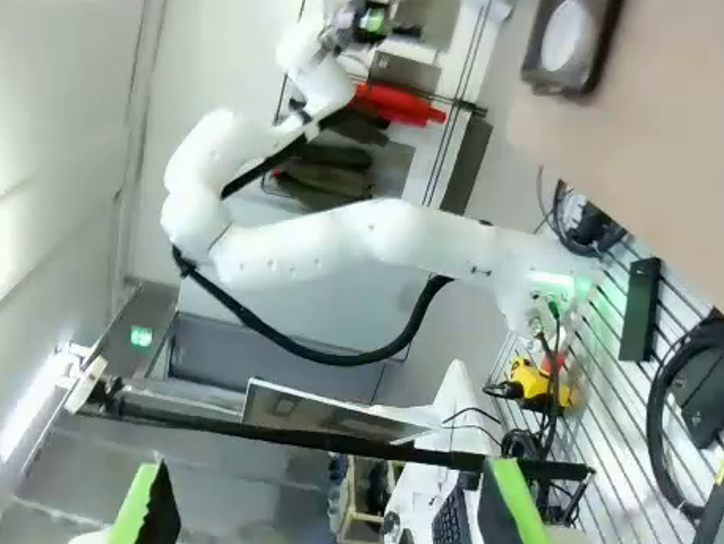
which of the spot at (558, 411) and the spot at (147, 146) does the camera see from farther away
Answer: The spot at (147, 146).
camera to the spot at (505, 404) distance pls
[meters]
Answer: ~1.12 m.
how far away is the spot at (203, 98) from the spot at (433, 119)
[meters]
Answer: ~1.73 m.
how far away is the spot at (361, 307) from the camera in this shot
[meters]
Answer: ~4.57 m.
